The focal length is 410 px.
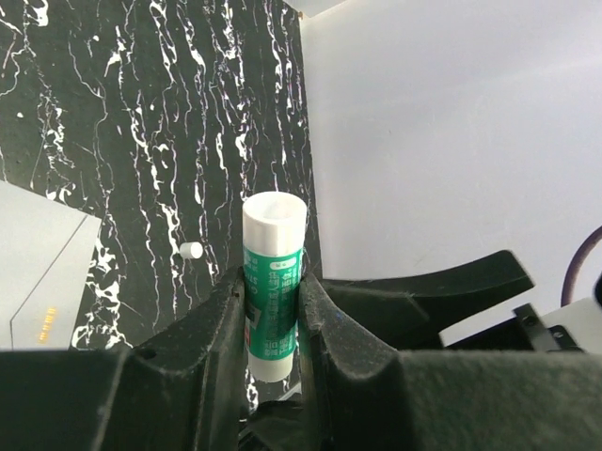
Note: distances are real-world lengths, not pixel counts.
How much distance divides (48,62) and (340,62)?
23.56 inches

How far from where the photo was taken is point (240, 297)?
12.3 centimetres

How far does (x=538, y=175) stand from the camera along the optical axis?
0.688 metres

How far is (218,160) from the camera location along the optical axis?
22.55 inches

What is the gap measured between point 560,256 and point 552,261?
14 mm

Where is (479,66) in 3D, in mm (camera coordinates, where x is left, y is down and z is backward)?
(-307, -276, -719)

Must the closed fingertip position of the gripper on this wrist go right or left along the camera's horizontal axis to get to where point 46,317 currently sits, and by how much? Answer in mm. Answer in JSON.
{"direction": "left", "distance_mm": 216}

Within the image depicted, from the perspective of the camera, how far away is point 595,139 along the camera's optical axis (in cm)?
64.9

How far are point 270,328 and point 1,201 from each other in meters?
0.304

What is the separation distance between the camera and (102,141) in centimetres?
41.1

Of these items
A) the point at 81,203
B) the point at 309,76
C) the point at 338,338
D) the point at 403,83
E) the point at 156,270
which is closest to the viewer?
the point at 338,338

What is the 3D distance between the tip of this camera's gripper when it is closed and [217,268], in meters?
0.424

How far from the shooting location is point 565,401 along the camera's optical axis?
0.032 metres

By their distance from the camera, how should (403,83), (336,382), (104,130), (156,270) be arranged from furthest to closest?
(403,83) > (156,270) > (104,130) > (336,382)

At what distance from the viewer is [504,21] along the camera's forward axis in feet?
2.284

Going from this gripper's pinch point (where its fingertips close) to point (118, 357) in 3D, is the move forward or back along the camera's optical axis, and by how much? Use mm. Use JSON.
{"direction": "back", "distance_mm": 109}

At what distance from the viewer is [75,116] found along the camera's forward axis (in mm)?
385

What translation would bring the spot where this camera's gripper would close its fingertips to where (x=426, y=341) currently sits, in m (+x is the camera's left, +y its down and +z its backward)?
(-0.074, 0.039, -0.058)

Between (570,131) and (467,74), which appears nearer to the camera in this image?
(570,131)

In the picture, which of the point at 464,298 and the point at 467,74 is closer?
the point at 464,298

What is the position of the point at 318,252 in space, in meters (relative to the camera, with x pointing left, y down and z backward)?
(-0.034, 0.055, -0.843)

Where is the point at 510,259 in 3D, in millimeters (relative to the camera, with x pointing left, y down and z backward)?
(-100, 17, -200)

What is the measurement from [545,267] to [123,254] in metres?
0.653

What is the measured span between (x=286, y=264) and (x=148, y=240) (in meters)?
0.370

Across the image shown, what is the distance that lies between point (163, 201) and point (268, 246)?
392mm

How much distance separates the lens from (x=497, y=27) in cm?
70.2

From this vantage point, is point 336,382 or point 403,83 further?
point 403,83
